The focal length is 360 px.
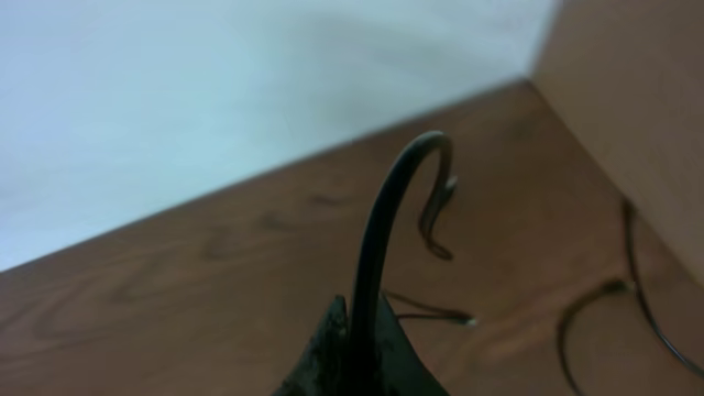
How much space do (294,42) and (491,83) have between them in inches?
13.35

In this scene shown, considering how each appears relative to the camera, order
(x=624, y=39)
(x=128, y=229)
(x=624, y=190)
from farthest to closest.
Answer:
(x=128, y=229) > (x=624, y=190) > (x=624, y=39)

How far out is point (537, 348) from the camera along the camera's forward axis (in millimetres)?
410

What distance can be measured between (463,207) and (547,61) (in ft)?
0.835

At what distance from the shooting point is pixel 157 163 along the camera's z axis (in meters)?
0.452

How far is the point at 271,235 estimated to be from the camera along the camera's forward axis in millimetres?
504

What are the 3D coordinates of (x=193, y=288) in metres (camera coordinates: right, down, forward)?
(-0.211, 0.125, 0.482)

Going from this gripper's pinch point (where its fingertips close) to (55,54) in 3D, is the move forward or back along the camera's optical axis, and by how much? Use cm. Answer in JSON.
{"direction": "forward", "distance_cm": 20.8}

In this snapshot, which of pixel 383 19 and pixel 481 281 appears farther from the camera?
pixel 481 281

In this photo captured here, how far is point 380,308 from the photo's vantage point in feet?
0.271

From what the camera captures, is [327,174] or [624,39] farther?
[327,174]

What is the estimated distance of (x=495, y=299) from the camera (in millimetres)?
437

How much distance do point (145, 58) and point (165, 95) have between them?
47 millimetres

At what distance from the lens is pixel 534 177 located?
502mm

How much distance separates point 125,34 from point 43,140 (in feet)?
0.520

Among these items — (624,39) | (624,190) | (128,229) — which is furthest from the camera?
(128,229)

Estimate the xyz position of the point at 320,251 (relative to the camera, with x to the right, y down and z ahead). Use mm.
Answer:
(-38, 75, 487)

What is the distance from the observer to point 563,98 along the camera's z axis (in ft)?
1.700

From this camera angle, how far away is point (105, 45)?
31.1 centimetres

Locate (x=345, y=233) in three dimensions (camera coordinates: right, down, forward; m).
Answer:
(-0.004, 0.051, 0.494)

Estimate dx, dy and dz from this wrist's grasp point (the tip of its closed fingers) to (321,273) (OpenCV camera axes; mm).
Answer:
(-35, 67, 379)

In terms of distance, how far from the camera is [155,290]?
486 mm

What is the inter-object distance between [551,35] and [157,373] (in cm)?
68.6

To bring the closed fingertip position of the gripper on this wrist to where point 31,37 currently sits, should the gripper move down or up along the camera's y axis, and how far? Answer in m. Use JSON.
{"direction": "up", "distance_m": 0.163}

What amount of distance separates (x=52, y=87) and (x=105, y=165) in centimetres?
11.9

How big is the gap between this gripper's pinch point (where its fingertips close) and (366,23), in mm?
372

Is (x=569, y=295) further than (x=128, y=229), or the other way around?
(x=128, y=229)
